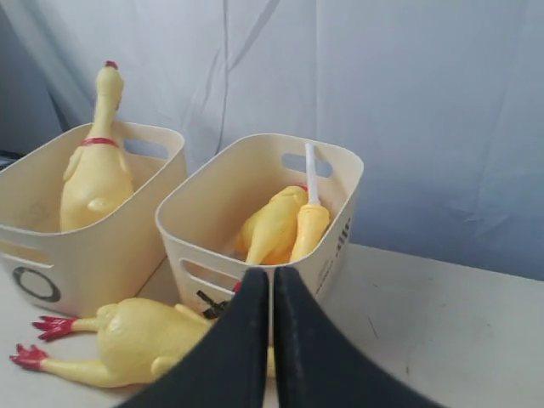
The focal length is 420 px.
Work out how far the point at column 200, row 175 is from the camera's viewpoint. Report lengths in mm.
500 millimetres
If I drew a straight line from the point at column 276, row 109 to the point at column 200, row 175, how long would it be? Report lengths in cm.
22.9 centimetres
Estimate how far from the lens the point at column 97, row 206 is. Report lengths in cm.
50.1 centimetres
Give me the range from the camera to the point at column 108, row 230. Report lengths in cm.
43.9 centimetres
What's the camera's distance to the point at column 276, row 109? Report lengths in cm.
67.7 centimetres
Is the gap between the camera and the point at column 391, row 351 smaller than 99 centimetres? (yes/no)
yes
